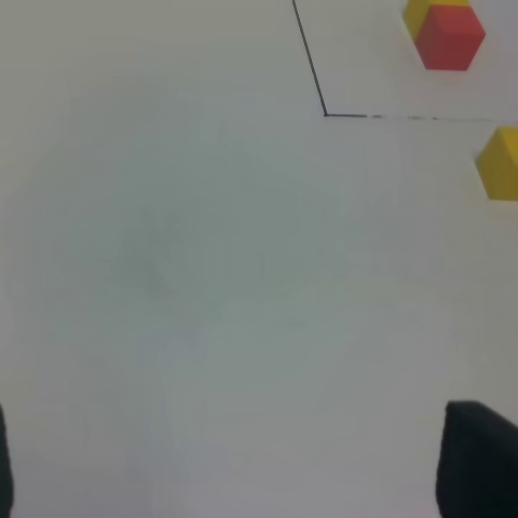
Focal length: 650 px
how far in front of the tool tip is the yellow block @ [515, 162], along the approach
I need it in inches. 14.3 in.
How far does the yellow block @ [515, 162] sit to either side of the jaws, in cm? 21.7 cm right.
